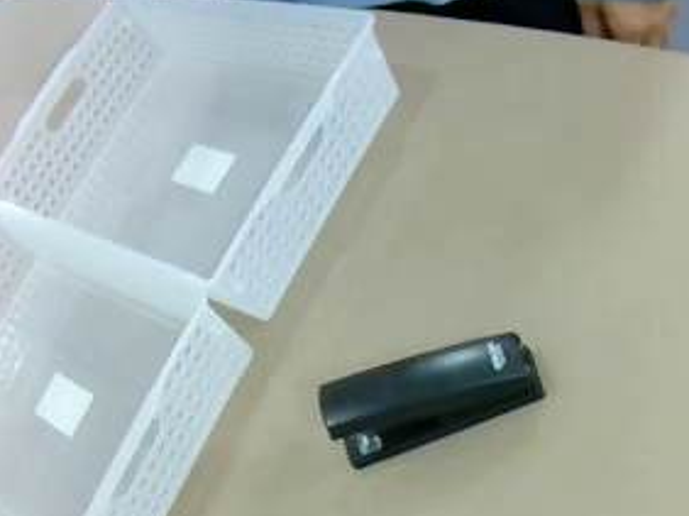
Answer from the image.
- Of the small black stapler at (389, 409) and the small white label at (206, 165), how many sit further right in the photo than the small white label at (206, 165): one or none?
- One
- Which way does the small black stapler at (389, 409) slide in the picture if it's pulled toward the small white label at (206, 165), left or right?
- Left
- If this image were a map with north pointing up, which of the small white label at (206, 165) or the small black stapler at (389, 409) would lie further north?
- The small white label
